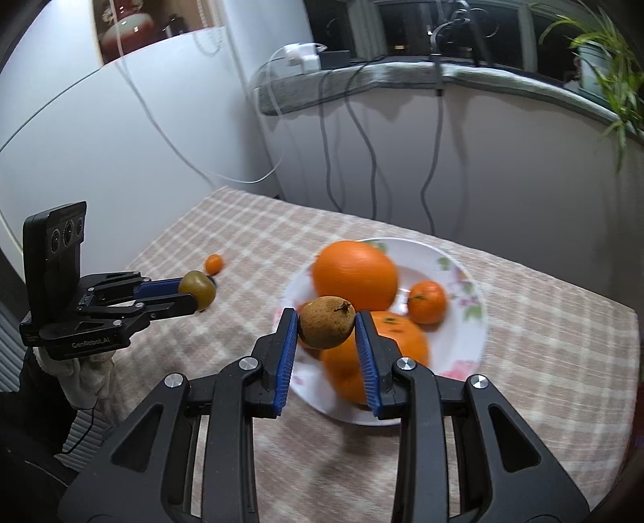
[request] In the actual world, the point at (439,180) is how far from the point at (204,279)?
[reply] 409mm
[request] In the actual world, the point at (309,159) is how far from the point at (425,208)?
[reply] 292mm
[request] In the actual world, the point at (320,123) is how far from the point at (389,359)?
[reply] 499mm
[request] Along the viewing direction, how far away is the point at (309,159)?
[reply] 563mm
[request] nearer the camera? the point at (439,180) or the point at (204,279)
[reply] the point at (204,279)
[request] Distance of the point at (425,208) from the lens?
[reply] 464mm
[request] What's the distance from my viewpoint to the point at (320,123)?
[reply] 471mm
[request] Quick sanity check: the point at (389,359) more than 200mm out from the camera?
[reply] no
